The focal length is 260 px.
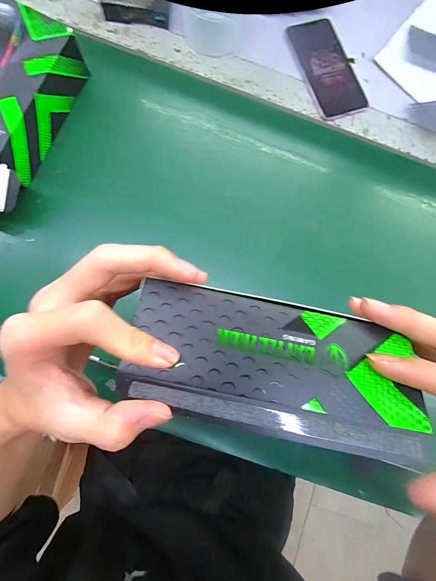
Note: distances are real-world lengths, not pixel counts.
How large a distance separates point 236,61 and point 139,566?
626mm

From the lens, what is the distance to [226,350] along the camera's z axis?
0.458 feet

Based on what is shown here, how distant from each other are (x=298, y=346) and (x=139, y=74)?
16.42 inches

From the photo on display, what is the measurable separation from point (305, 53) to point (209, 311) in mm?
443

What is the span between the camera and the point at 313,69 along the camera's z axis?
379 mm

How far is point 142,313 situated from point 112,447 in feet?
0.21

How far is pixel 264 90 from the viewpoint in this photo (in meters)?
0.38

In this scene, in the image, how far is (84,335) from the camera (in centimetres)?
11.4

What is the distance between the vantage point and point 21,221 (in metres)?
0.33

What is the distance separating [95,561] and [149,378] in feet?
0.90

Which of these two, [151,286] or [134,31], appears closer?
[151,286]

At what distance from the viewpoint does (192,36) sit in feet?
1.22

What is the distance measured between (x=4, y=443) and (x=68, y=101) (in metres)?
0.38

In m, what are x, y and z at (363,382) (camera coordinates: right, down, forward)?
(0.077, 0.049, 0.140)

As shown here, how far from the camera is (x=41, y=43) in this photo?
30.1 cm

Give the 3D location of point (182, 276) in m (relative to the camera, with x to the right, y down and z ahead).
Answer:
(-0.018, -0.007, 0.137)

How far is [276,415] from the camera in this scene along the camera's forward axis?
0.13 m

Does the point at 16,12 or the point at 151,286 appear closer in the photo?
the point at 151,286

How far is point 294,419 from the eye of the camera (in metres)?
0.13

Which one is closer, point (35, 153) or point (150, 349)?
point (150, 349)

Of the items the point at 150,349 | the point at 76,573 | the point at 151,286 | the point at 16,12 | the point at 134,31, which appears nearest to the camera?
the point at 150,349

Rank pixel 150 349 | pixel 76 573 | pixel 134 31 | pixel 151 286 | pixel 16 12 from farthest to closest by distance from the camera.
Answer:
pixel 134 31 → pixel 16 12 → pixel 76 573 → pixel 151 286 → pixel 150 349

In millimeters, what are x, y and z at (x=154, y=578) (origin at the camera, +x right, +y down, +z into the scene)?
(-62, 280, 257)
